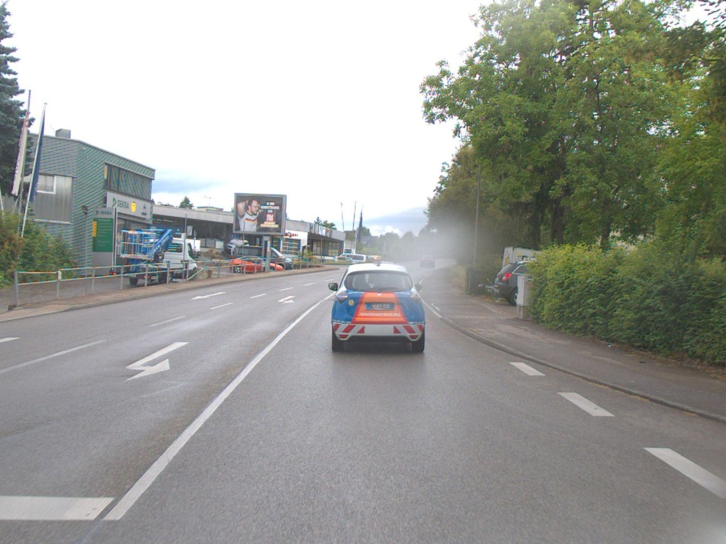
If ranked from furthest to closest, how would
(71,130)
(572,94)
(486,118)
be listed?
(71,130)
(486,118)
(572,94)

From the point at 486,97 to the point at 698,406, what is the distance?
1234 inches

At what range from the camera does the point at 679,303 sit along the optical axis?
13.2 meters

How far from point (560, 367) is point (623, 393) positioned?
2.44 m

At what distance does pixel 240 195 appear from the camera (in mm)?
58505

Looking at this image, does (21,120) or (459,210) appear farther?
(459,210)

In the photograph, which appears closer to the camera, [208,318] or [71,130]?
[208,318]

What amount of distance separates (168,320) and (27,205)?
2114 centimetres

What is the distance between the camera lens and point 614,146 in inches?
1590

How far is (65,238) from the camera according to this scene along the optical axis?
42.9 meters

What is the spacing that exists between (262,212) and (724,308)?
47.8m

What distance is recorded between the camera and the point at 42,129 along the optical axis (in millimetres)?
36387

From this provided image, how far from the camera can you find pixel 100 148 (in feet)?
151

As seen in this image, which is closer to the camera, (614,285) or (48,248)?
(614,285)

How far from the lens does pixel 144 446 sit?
689cm

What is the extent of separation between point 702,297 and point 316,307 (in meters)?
14.9

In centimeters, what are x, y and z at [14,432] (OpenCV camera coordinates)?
(-319, 140, 739)

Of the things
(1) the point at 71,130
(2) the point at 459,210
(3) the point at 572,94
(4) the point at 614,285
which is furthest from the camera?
(2) the point at 459,210

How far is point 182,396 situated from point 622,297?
9.28 m

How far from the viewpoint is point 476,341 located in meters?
16.5

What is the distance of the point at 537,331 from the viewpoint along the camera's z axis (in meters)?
18.2

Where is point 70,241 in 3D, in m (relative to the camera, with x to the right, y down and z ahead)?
(-15.71, -1.54, 43.34)

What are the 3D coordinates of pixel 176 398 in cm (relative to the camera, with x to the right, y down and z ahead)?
(-217, 141, 939)
